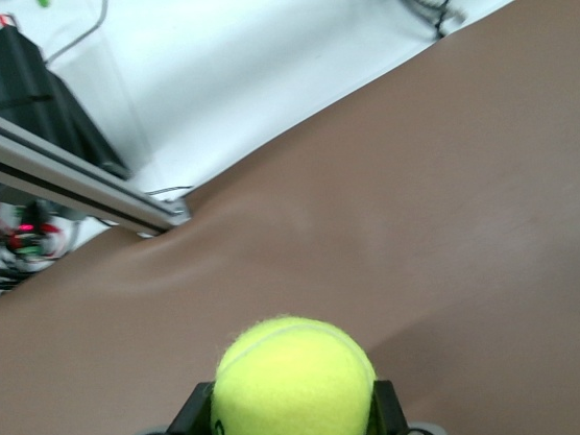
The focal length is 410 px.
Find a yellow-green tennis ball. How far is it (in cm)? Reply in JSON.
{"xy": [290, 411], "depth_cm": 12.6}
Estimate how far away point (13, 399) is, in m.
0.601
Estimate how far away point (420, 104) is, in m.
0.557
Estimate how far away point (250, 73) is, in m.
0.622
